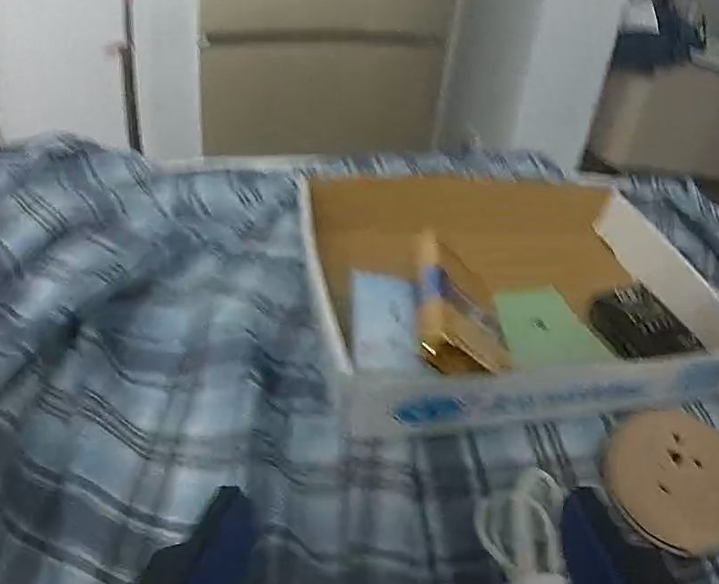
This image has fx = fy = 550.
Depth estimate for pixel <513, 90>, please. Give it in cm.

134.2

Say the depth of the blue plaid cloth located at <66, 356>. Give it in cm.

25.0

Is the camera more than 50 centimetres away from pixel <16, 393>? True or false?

False

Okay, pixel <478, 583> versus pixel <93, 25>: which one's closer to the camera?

pixel <478, 583>

